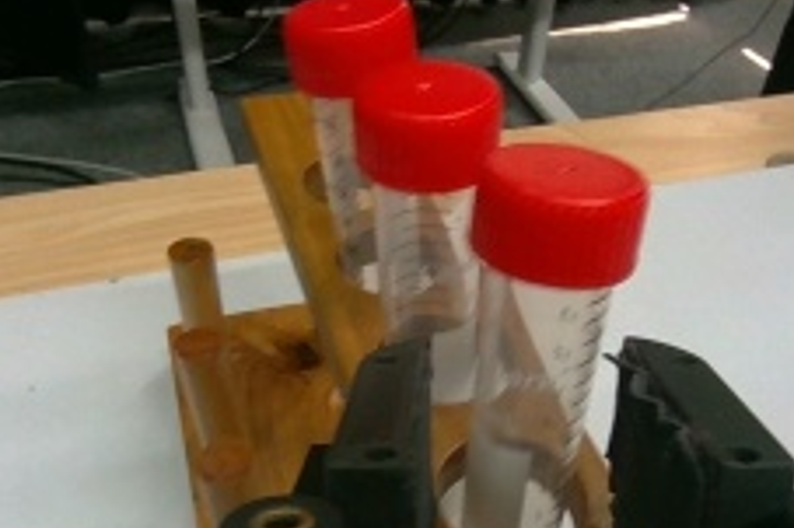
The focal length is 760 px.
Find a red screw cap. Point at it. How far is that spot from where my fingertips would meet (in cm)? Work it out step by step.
Where the fingertips would meet: at (519, 429), depth ≈ 11.4 cm
Red screw cap: at (561, 194), depth ≈ 6.8 cm
Ahead = object depth - fingertip depth = 6.8 - 11.4 = -4.6 cm
Right of the fingertips ≈ 0.0 cm
Down from the fingertips ≈ -2.4 cm
Total distance = √(ahead² + right² + down²) = √((-4.6)² + 0.0² + (-2.4)²) = 5.2 cm
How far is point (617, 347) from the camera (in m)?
0.27
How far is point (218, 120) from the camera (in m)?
1.50
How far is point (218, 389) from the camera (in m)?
0.15
